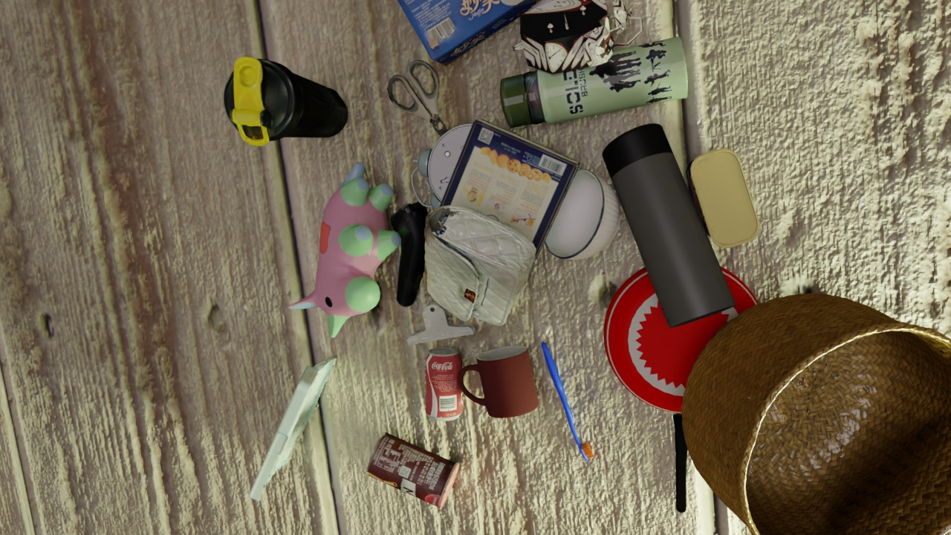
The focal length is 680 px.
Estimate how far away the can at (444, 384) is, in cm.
98.3
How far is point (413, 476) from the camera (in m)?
0.97
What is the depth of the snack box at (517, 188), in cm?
88.3
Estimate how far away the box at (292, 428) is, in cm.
99.7
